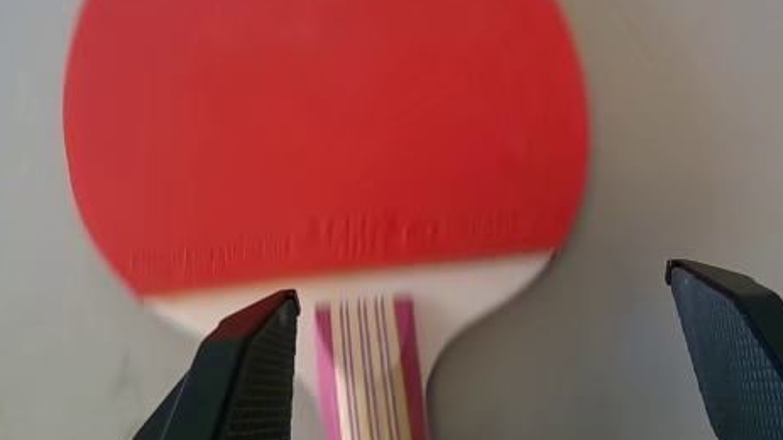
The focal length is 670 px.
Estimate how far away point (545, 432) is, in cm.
18.4
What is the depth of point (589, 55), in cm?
20.3
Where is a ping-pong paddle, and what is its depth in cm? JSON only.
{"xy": [323, 95], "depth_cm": 19.1}
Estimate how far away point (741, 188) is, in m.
0.20
